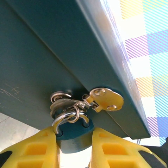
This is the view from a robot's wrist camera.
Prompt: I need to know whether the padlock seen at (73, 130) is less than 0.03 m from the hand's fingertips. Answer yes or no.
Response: Yes.

